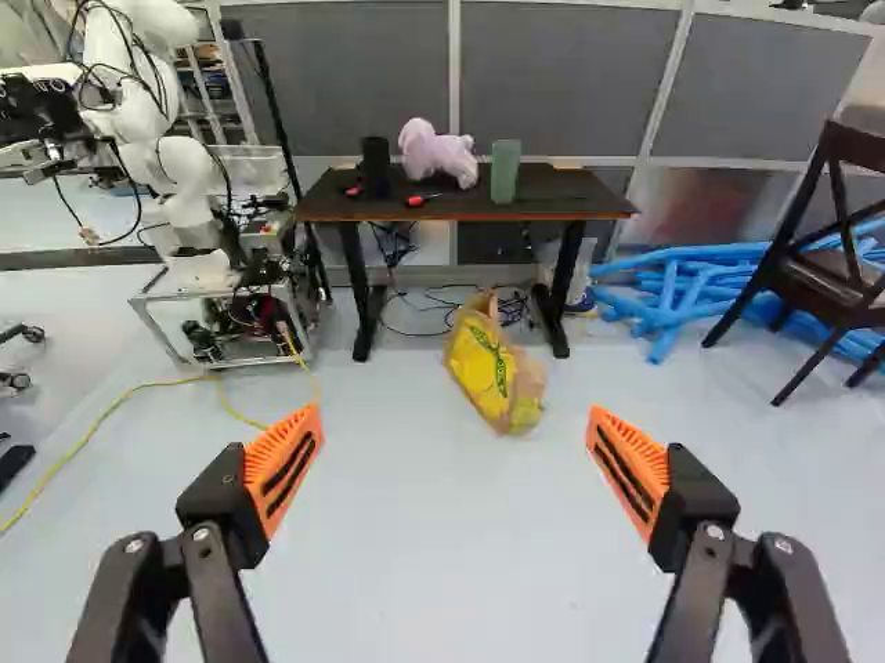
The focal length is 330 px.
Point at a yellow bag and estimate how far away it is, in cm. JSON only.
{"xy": [486, 369], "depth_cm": 119.5}
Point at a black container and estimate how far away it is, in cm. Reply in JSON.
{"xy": [375, 167], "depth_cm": 102.5}
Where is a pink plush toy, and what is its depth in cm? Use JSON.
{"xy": [436, 156], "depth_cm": 112.3}
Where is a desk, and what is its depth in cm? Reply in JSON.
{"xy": [483, 212], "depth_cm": 101.7}
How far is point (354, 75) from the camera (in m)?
1.25
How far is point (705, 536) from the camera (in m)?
0.10
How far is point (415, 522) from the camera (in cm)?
94.8
